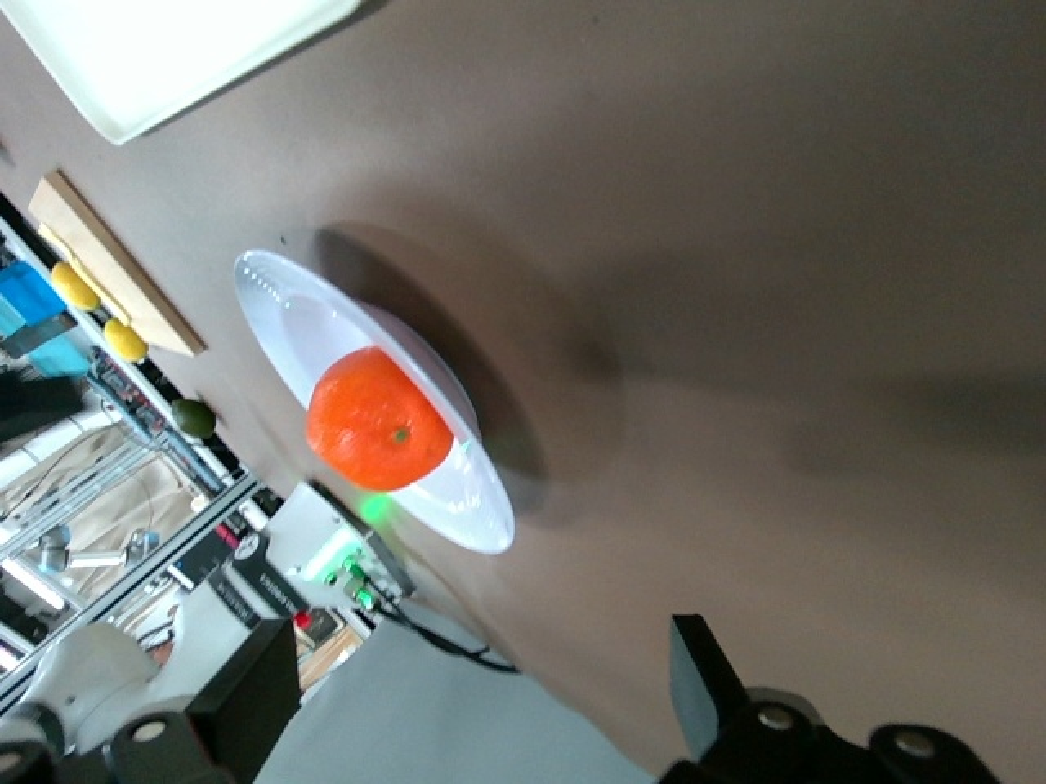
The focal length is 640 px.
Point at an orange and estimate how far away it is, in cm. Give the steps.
Location: (376, 428)
Edge pixels: (323, 376), (423, 476)
Span in pixels = √((423 − 323)² + (476 − 376)²) = 141 px
Physical span ≈ 7.0 cm
Distance = focal length × physical span / span in pixels = 640 × 7.0 / 141 = 31.8 cm
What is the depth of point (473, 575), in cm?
61.1
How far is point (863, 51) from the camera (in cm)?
11.9
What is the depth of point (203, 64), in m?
0.287
